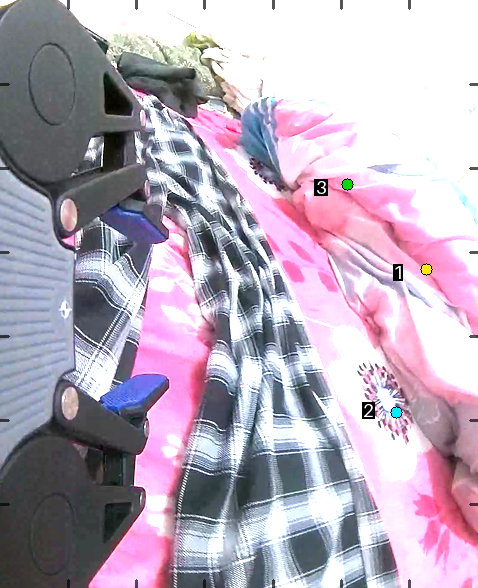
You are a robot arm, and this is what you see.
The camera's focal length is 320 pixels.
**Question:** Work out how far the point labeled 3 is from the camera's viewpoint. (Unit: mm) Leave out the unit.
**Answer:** 563

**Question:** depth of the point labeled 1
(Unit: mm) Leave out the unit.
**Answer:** 493

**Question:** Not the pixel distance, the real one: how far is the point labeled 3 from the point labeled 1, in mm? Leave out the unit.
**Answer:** 213

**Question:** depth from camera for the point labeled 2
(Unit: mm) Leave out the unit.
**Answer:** 396

